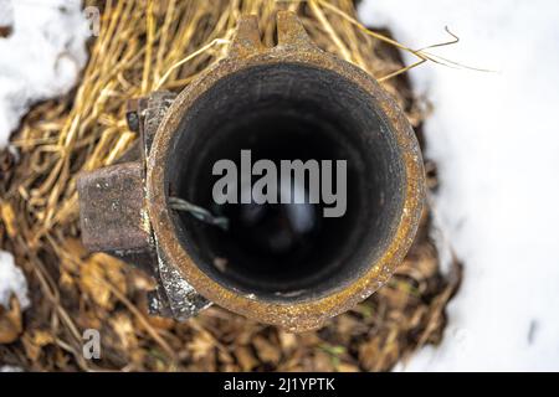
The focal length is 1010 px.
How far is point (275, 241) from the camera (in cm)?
71.3
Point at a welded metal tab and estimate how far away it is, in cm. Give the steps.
Location: (113, 209)
Endpoints: (109, 166), (117, 251)
Size in the image = sqrt((117 - 109)^2 + (251 - 166)^2) = 85 px
True size: about 4.8 cm
Depth = focal length * true size / size in the image = 1010 * 4.8 / 85 = 57.0 cm
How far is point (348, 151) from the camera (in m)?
0.65
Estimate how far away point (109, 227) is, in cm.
57.6
